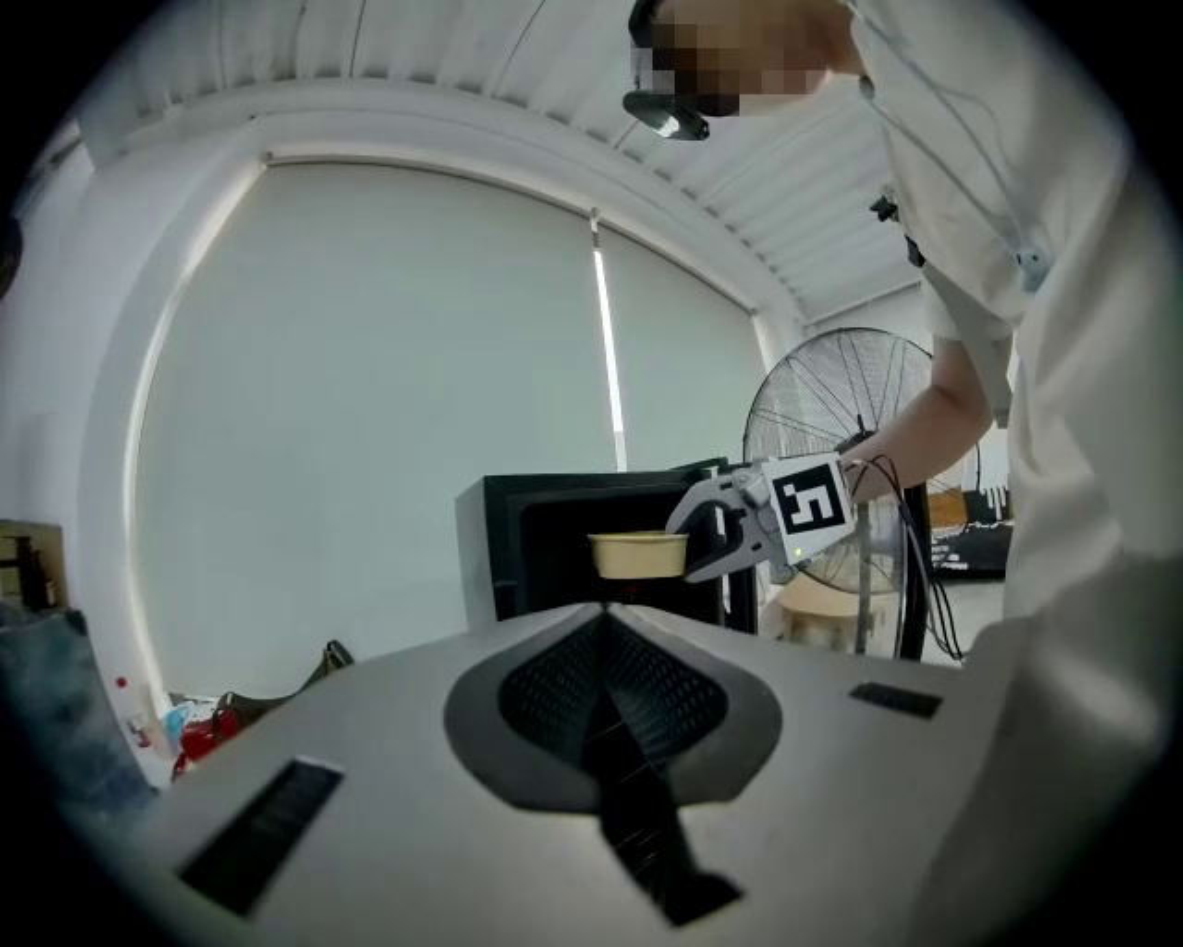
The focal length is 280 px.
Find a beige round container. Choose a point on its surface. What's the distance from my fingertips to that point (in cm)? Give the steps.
Where the fingertips would meet: pixel (614, 598), depth ≈ 11.0 cm
Beige round container: pixel (621, 553), depth ≈ 29.4 cm
Ahead = object depth - fingertip depth = 29.4 - 11.0 = 18.4 cm
Right of the fingertips ≈ 2.0 cm
Down from the fingertips ≈ 3.7 cm
Total distance = √(ahead² + right² + down²) = √(18.4² + 2.0² + 3.7²) = 18.9 cm
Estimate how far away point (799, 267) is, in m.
1.800
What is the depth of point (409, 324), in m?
0.748
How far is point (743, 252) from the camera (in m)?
1.669
